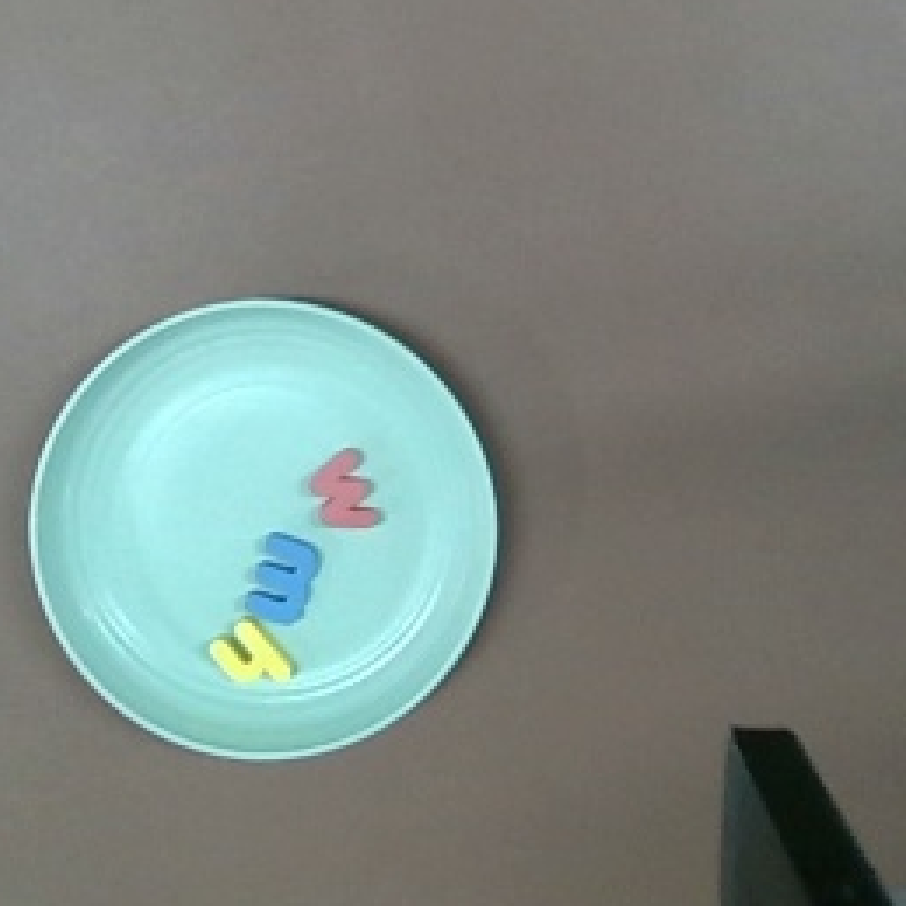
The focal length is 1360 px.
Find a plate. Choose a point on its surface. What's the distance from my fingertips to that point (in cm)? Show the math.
Where the fingertips would meet: at (328, 797), depth: about 16.4 cm
Plate: at (180, 498), depth: about 59.7 cm
Ahead = object depth - fingertip depth = 59.7 - 16.4 = 43.3 cm
Right of the fingertips: about -9.2 cm
Down from the fingertips: about 3.2 cm
Straight-line distance = sqrt(ahead^2 + right^2 + down^2) = sqrt(43.3^2 + (-9.2)^2 + 3.2^2) = 44.4 cm
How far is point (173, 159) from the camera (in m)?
0.59
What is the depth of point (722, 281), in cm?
60.0
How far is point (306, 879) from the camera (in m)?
0.61
